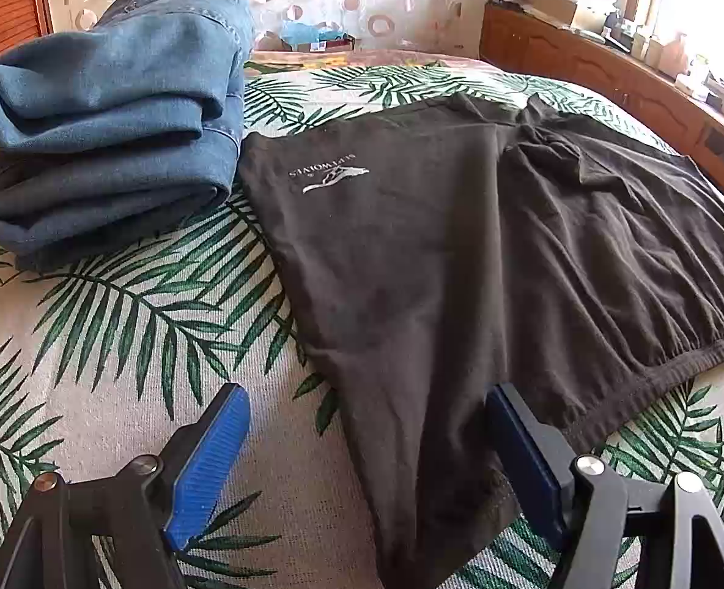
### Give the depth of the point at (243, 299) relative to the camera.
Roughly 0.149 meters from the viewpoint.

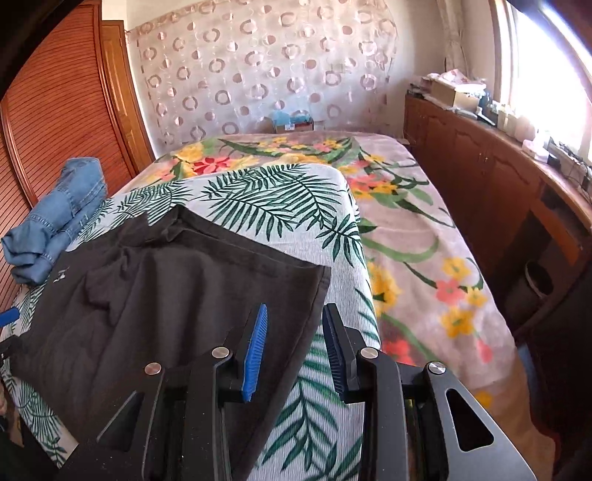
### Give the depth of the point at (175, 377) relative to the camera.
Roughly 0.066 meters from the viewpoint.

